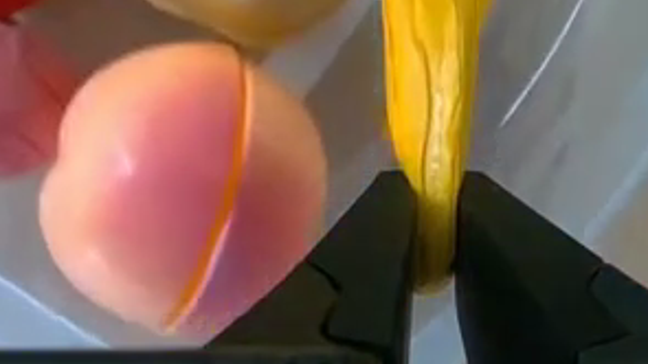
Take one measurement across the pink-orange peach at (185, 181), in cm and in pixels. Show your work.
Physical size ≈ 5.0 cm
Endpoints: (91, 300), (269, 76)
Size in pixels = sqrt((269 - 91)^2 + (300 - 76)^2) = 286 px
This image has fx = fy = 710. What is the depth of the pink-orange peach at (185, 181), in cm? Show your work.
Distance from the camera = focal length * physical size / size in pixels = 710 * 5.0 / 286 = 12.4 cm
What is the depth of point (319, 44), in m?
0.16
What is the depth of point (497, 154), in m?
0.17
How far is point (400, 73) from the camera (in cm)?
10.5
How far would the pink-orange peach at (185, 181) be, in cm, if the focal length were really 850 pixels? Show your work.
Distance from the camera = focal length * physical size / size in pixels = 850 * 5.0 / 286 = 14.9 cm
